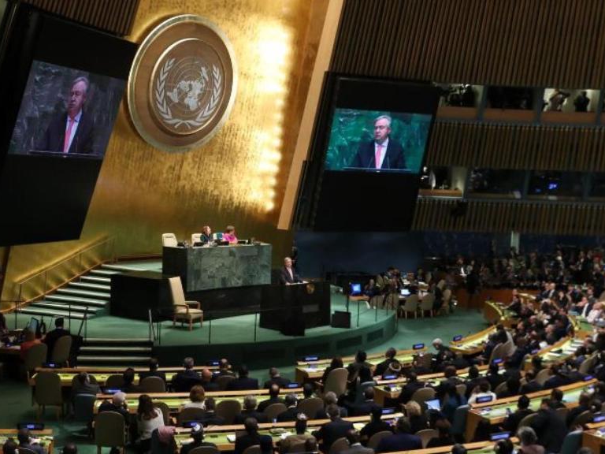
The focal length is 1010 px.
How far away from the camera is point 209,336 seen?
62.0 feet

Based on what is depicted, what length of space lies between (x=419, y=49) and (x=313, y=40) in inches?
109

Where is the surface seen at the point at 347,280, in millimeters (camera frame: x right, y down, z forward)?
(1229, 1464, 27506)

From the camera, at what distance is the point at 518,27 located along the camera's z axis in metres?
26.5

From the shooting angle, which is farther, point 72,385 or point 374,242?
point 374,242

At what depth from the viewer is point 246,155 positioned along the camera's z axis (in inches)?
1021

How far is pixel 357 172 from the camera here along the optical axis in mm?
25694

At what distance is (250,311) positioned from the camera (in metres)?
21.0

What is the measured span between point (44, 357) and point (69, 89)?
5191mm

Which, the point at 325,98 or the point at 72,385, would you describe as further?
the point at 325,98

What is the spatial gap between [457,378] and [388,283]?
11672mm

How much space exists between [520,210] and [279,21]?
30.1 ft

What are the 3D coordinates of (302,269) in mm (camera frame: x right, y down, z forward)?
(11, 1231, 29594)

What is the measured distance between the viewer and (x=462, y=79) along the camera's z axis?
26.8 m

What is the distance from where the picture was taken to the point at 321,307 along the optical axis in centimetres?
2116

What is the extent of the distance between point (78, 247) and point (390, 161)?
8352 mm

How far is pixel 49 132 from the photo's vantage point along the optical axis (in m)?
18.8

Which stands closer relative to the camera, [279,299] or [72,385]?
[72,385]

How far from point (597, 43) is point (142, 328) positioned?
47.3 ft

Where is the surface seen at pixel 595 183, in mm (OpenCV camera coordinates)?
(8517, -1269, 29462)

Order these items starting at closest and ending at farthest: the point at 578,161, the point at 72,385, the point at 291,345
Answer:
the point at 72,385 < the point at 291,345 < the point at 578,161

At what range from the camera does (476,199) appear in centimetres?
2927

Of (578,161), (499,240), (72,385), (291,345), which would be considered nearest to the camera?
(72,385)
